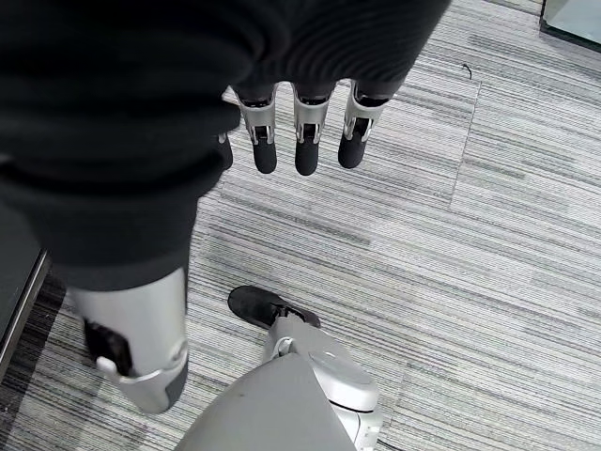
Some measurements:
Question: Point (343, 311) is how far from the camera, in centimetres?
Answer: Its depth is about 56.7 centimetres.

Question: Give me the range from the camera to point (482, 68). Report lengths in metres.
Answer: Its depth is about 0.637 metres.

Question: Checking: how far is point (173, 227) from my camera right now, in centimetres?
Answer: Somewhere near 9.9 centimetres.

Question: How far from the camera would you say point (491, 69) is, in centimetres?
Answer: Estimated at 63.6 centimetres.

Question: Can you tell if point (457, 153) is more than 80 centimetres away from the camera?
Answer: No.

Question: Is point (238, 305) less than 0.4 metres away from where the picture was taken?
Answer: No.

